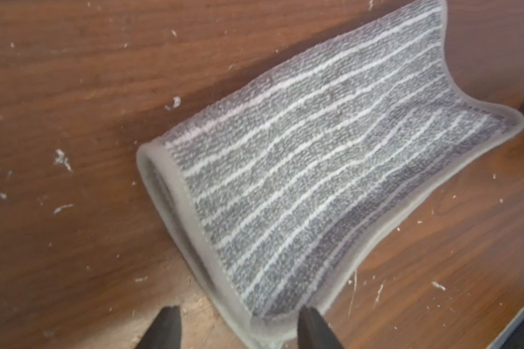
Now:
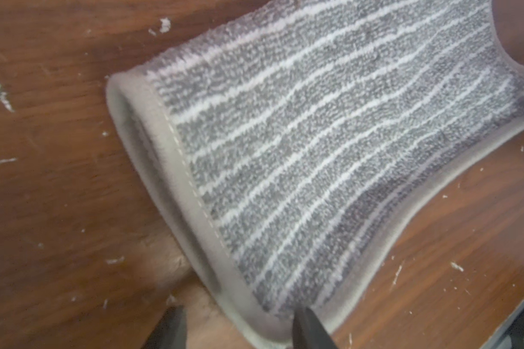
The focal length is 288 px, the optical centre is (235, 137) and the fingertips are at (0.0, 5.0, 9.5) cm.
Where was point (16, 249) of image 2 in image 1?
[71, 270]
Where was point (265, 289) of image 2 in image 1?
[254, 298]
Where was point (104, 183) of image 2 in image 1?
[134, 220]
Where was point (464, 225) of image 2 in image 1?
[442, 247]
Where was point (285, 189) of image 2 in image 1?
[269, 220]
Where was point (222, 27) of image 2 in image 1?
[217, 104]
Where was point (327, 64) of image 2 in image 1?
[299, 121]
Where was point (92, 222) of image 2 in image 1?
[125, 249]
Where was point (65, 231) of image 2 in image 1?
[105, 257]
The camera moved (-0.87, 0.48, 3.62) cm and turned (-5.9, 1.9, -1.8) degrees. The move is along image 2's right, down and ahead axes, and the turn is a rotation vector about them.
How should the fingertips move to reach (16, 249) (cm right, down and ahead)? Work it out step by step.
Match in image 1: (71, 270)
Lens distortion: small
Corrected for the turn = (71, 270) rotated by (5.9, -1.9, 1.8) degrees = (61, 233)
Disparity in x = 61 - 16 = 45 px
Pixels from centre = 61 - 235 = -174 px
Depth = (focal length · move right - pixels from centre · move ahead) / disparity = (288 · (-0.87) - (-174) · 3.62) / 45 = (-250.56 - (-629.88)) / 45 = 379.32 / 45 = 8.4 cm
Right of the camera ≈ -6.4 cm
Down from the camera ≈ 3.1 cm
Offset = (right, down, depth) - fingertips = (-6.4, 3.1, 8.4) - (0.0, 5.0, 9.5) = (-6.4, -1.9, -1.1) cm
Between the fingers? no
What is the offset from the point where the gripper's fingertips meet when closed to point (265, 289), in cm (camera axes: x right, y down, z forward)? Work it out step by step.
Match in image 1: (254, 298)
Lens distortion: small, but non-square pixels can throw off triangulation
Estimated depth ≈ 11.1 cm
Right of the camera ≈ 1.1 cm
Down from the camera ≈ 5.5 cm
Offset = (right, down, depth) - fingertips = (1.1, 5.5, 11.1) - (0.0, 5.0, 9.5) = (1.1, 0.5, 1.6) cm
Between the fingers? maybe
